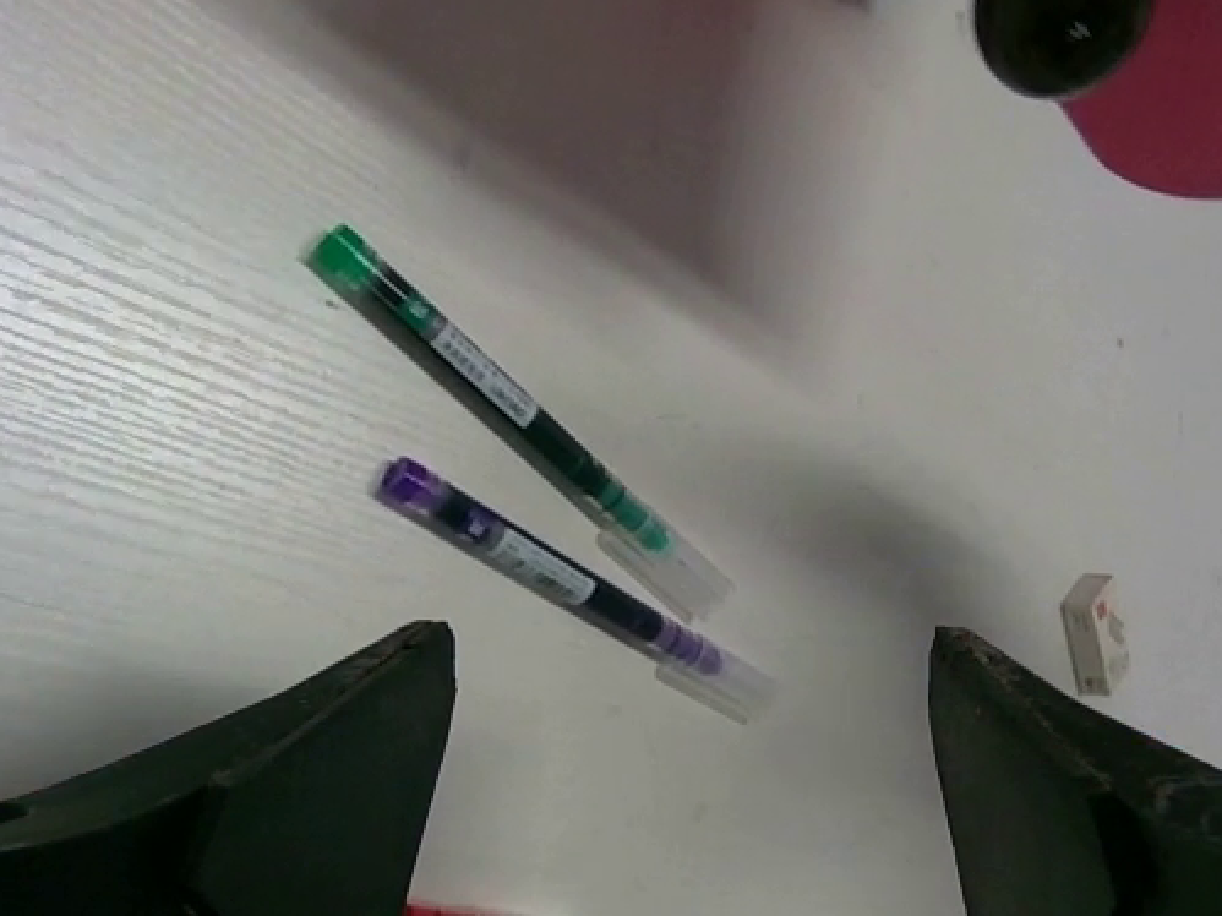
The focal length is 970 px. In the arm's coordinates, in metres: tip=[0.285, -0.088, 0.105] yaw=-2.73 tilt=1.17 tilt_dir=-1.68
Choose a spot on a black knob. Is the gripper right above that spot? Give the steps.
Black knob: pixel (1064, 8)
Going straight down, the gripper lands at: (378, 625)
Error right in the picture: about 0.045 m
Error up in the picture: about 0.105 m
Picture right, in the arm's axes = (cos(yaw), sin(yaw)) = (cos(-2.73), sin(-2.73)) = (-0.916, -0.400)
Picture up, in the arm's axes = (-sin(yaw), cos(yaw)) = (0.400, -0.916)
Move = error right * picture right + error up * picture up = 0.045 * (-0.916, -0.400) + 0.105 * (0.400, -0.916) = (0.001, -0.114) m
Target = tip + move = (0.285, -0.088) + (0.001, -0.114) = (0.286, -0.202) m
Distance to move = sqrt(0.001^2 + (-0.114)^2) = 0.114 m
Lined up (within 0.02 m)? 0.114 >= 0.02, so no
